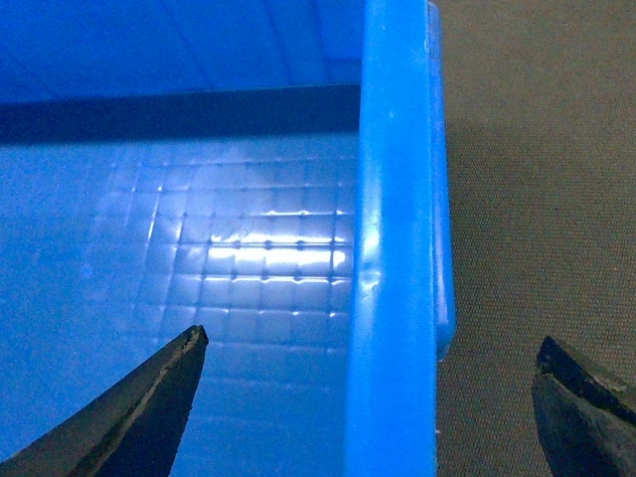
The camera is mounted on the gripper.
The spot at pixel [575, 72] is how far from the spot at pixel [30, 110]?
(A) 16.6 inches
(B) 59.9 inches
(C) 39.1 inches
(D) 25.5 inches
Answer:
(A)
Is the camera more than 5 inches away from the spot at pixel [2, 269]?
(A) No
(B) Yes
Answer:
(B)
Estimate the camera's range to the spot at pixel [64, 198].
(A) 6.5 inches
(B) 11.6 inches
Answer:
(B)
